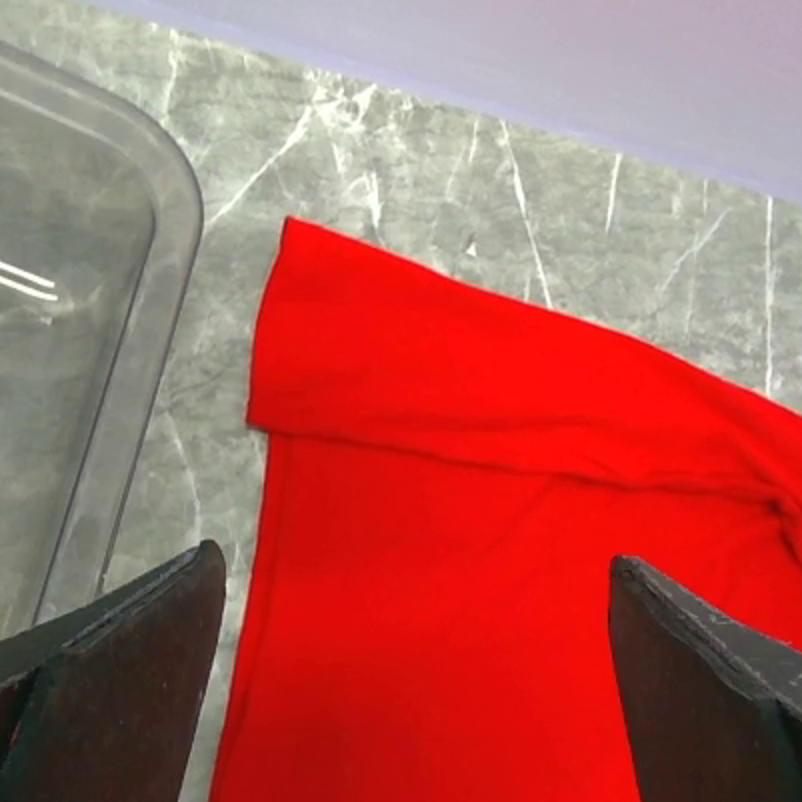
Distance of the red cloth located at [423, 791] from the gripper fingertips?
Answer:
24.2 centimeters
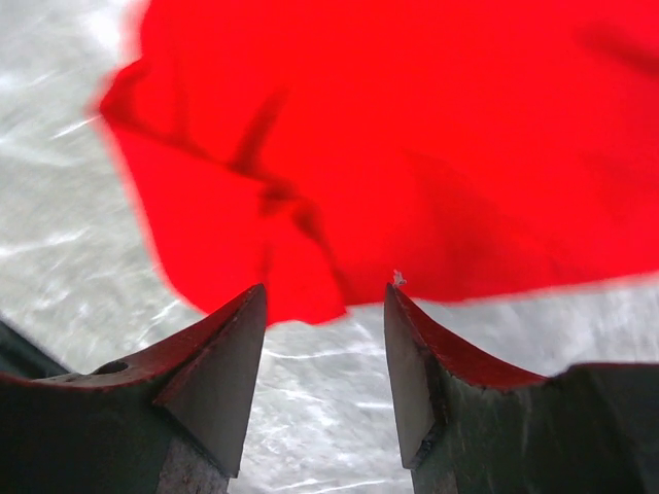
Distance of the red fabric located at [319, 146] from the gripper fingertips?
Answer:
6.7 centimeters
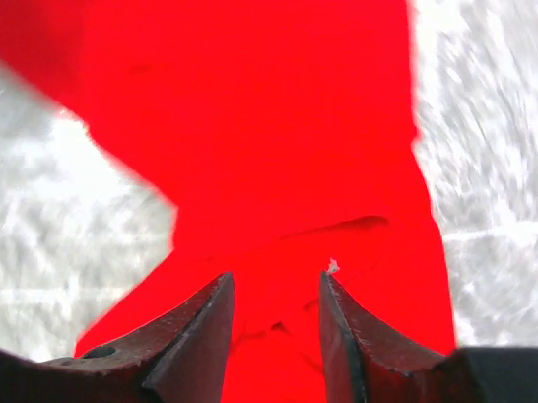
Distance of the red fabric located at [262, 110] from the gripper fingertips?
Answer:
15.6 centimeters
